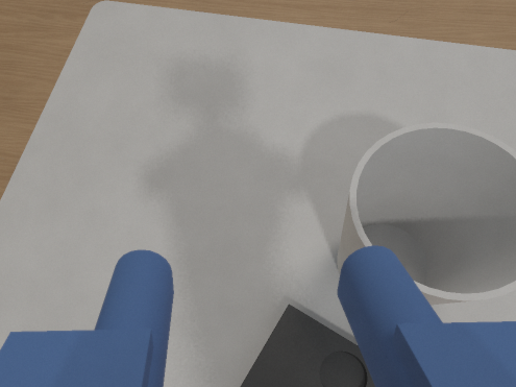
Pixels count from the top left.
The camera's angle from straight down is 25°.
